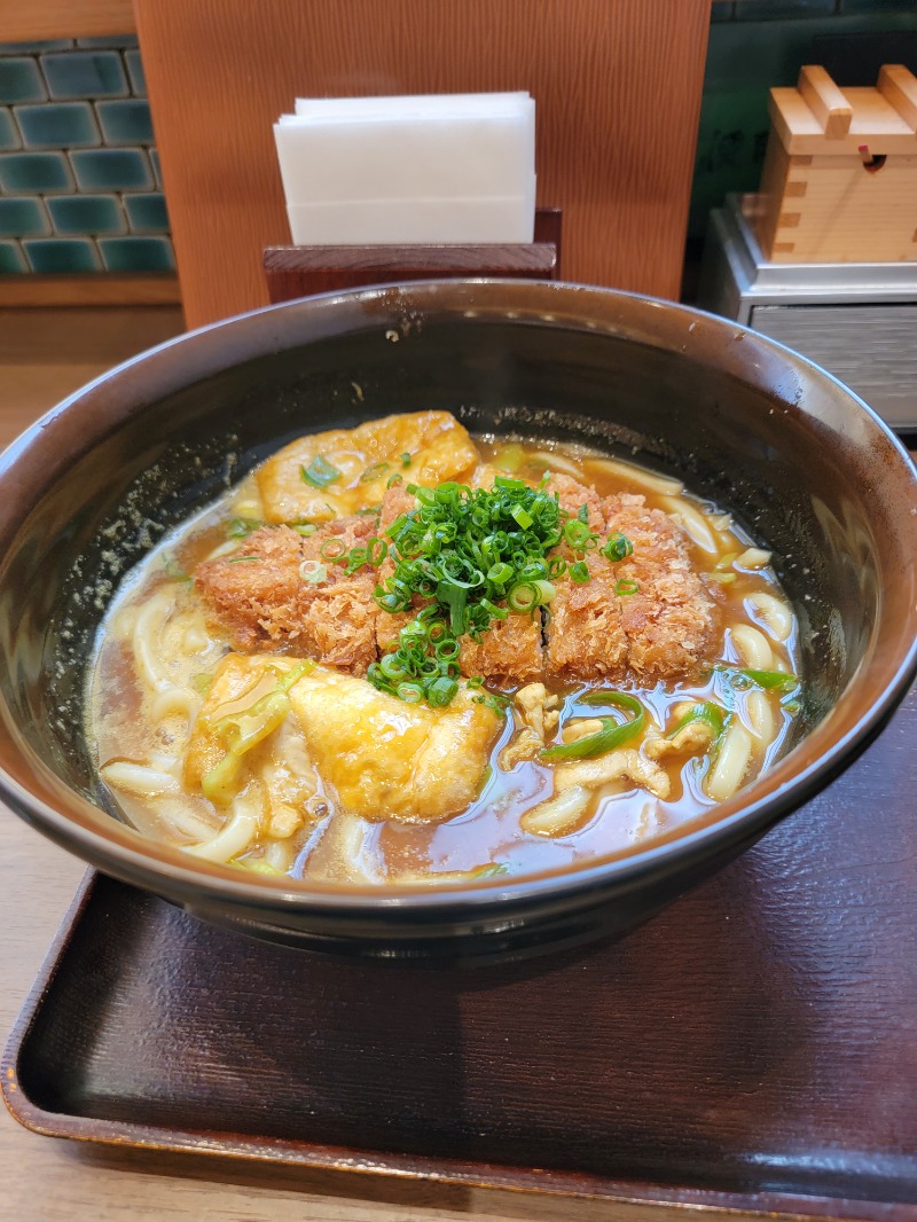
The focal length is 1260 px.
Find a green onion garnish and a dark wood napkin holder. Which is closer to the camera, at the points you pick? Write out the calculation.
Green onion garnish: pixel (463, 573), depth: about 30.7 cm
Dark wood napkin holder: pixel (410, 261), depth: about 37.0 cm
Compare the depths: 30.7 < 37.0
Answer: green onion garnish
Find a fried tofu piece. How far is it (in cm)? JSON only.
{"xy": [365, 465], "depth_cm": 36.3}
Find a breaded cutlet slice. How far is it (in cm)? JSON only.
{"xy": [633, 603], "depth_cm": 31.4}
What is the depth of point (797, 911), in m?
0.273
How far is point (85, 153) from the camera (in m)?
0.490
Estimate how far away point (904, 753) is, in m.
0.298
